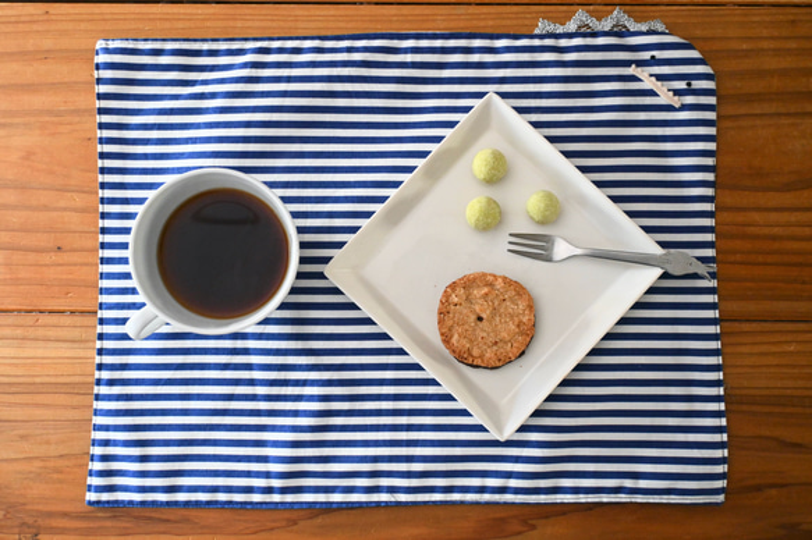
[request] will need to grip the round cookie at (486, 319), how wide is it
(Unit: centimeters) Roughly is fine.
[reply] 6 centimeters
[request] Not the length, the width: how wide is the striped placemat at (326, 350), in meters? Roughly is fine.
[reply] 0.38 meters
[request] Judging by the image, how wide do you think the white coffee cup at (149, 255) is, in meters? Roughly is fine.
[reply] 0.09 meters
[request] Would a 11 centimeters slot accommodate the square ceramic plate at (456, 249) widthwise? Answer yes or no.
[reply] No
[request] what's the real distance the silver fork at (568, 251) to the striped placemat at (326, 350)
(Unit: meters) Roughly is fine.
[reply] 0.16 meters
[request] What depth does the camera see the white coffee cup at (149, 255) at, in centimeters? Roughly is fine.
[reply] 36 centimeters
